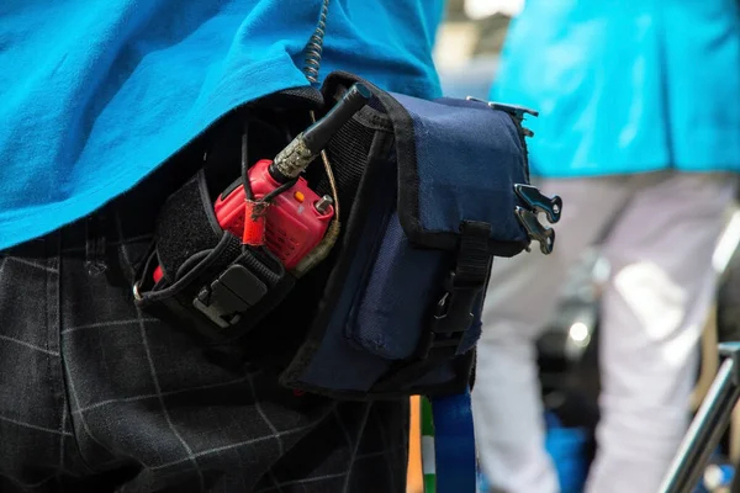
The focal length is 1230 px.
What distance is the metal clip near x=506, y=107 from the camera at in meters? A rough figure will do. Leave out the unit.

0.94

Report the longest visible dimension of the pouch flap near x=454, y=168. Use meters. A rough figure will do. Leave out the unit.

0.18

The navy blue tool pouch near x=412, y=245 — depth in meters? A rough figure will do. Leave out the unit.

0.86

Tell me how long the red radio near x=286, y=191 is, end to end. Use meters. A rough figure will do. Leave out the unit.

0.19

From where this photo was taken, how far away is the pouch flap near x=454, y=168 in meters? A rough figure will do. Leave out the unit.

0.87

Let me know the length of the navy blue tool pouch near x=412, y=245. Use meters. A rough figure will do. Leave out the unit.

0.22

